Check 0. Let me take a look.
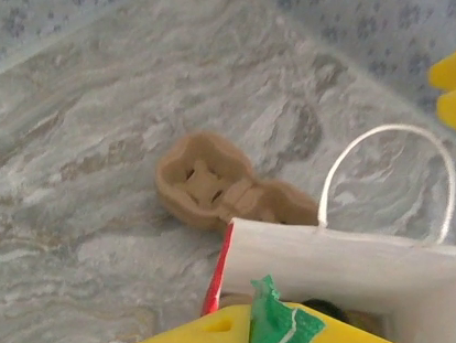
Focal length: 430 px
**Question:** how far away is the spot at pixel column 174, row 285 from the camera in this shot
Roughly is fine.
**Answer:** 0.54 metres

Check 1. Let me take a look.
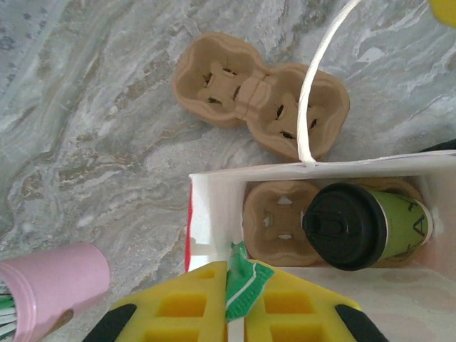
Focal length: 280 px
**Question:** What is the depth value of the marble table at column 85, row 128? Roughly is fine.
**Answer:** 0.47 metres

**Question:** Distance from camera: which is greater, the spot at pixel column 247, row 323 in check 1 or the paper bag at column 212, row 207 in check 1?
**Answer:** The paper bag at column 212, row 207 in check 1

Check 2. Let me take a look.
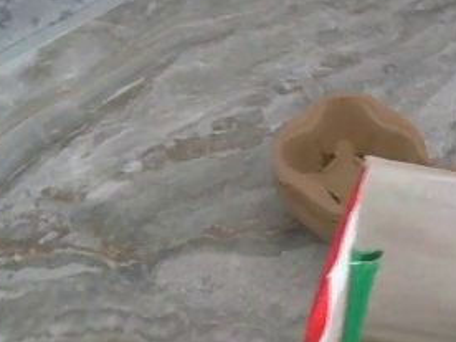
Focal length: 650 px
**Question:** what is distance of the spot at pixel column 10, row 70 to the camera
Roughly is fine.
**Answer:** 0.69 metres

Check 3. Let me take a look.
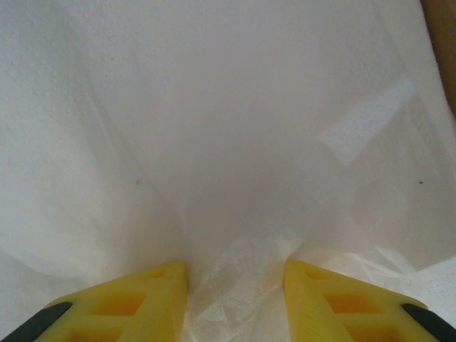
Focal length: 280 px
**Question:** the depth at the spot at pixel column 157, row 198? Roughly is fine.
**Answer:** 0.08 metres

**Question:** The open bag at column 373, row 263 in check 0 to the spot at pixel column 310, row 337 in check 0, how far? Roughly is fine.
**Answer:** 0.31 metres

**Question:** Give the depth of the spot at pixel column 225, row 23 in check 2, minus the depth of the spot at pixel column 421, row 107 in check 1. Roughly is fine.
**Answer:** 0.32 metres

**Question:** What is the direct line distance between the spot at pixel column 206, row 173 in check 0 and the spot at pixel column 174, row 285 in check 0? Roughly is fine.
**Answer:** 0.15 metres

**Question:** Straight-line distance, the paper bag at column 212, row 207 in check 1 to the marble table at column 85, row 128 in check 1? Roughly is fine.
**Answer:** 0.40 metres

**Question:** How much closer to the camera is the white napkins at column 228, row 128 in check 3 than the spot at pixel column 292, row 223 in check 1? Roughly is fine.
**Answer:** 0.32 metres

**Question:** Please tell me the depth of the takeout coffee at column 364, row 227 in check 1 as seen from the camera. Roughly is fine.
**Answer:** 0.25 metres

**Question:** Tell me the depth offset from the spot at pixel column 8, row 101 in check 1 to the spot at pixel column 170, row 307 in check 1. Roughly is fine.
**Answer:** -0.43 metres

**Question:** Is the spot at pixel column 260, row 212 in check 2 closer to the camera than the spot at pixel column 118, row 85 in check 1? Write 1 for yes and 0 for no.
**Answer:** 0

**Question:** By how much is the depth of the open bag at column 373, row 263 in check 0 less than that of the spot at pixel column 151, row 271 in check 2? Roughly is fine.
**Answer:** 0.18 metres

